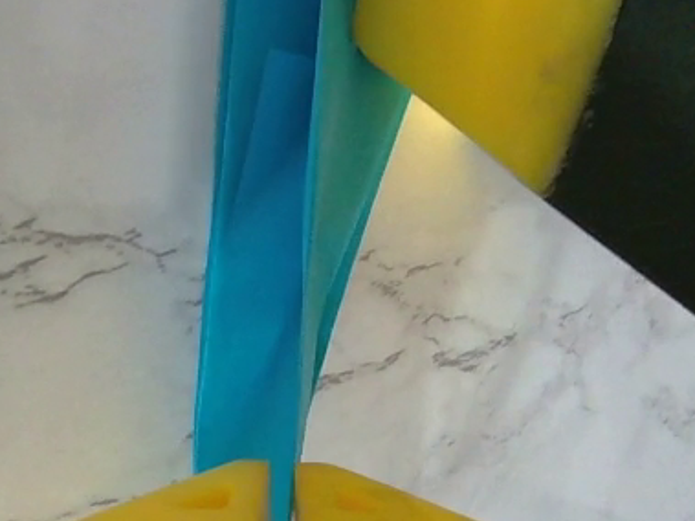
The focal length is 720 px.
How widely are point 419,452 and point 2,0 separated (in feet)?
0.361

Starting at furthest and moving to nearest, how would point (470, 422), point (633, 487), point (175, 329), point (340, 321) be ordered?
1. point (633, 487)
2. point (470, 422)
3. point (340, 321)
4. point (175, 329)

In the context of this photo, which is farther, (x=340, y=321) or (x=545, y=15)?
(x=340, y=321)

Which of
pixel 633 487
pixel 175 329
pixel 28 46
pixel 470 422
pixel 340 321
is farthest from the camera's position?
pixel 633 487

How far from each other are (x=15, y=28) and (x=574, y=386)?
0.160 meters

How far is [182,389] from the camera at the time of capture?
100 mm

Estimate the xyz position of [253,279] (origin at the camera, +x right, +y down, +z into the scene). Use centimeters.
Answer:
(-1.4, 0.3, 10.4)

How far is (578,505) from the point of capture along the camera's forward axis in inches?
8.18

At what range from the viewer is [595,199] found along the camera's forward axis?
0.079 meters

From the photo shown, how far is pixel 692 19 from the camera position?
71mm

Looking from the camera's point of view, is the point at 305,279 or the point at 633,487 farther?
the point at 633,487

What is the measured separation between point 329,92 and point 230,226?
0.93 inches

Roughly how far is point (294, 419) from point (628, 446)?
0.498ft

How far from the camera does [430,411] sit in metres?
0.145

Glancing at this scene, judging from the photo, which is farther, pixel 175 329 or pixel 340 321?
pixel 340 321

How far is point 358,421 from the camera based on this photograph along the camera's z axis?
0.425 ft

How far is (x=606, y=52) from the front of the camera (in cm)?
7.6

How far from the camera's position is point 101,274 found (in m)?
0.088

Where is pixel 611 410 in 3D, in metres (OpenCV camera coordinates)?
(0.075, 0.043, 0.211)

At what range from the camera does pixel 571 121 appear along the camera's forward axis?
0.078m

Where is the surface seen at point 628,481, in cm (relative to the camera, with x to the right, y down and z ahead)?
(8.7, 6.9, 23.1)

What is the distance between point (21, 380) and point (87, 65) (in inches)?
1.50

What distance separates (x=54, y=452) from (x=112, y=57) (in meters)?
0.049
